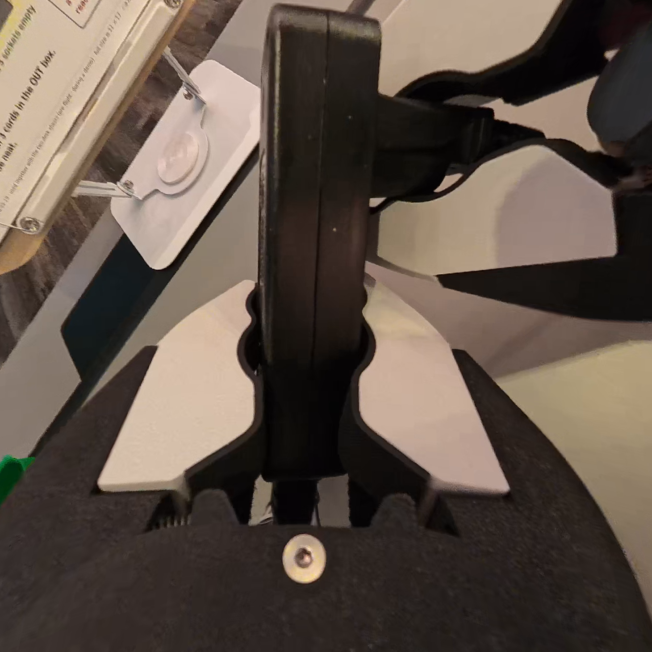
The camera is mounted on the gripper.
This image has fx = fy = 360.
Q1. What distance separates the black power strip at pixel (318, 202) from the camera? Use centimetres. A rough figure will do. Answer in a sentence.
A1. From the look of it, the black power strip at pixel (318, 202) is 8 cm from the camera.

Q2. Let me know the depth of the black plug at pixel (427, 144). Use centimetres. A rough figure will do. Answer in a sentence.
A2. The picture puts the black plug at pixel (427, 144) at a depth of 9 cm.

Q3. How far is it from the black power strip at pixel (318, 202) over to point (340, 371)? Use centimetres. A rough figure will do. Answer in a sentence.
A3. A string stretched from the black power strip at pixel (318, 202) to point (340, 371) would measure 4 cm.

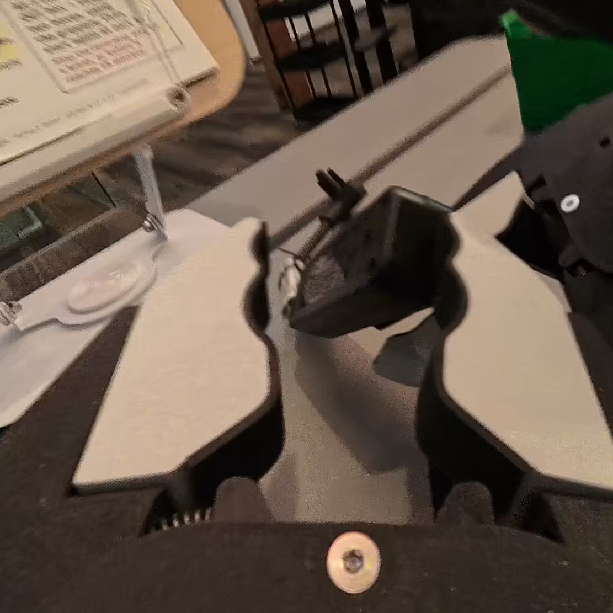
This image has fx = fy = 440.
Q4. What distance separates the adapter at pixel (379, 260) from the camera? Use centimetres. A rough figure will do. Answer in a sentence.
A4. From the look of it, the adapter at pixel (379, 260) is 14 cm from the camera.

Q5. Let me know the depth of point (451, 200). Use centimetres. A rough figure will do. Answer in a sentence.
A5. The picture puts point (451, 200) at a depth of 35 cm.

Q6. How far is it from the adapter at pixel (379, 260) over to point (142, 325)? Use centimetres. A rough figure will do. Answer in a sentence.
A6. A string stretched from the adapter at pixel (379, 260) to point (142, 325) would measure 8 cm.

